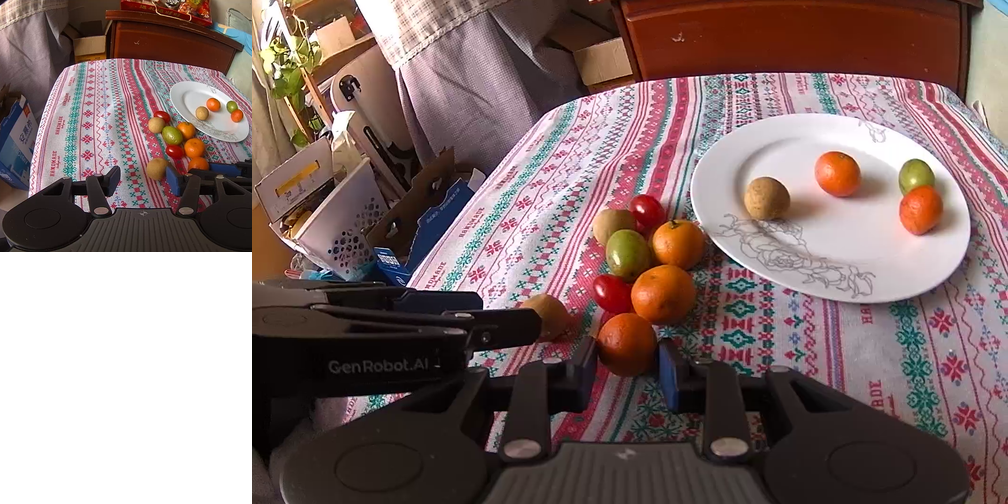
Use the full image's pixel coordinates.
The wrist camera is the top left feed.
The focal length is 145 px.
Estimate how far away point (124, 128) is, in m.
0.232
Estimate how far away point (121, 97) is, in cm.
27.7
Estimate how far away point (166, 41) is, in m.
0.367
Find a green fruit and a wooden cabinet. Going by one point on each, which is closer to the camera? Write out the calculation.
Green fruit: pixel (172, 135), depth: about 20.9 cm
Wooden cabinet: pixel (173, 45), depth: about 37.9 cm
Comparison: 20.9 < 37.9
Closer to the camera: green fruit
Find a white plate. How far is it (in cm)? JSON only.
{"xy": [179, 93], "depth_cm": 31.1}
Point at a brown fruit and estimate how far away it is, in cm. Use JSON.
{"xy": [156, 168], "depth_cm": 16.8}
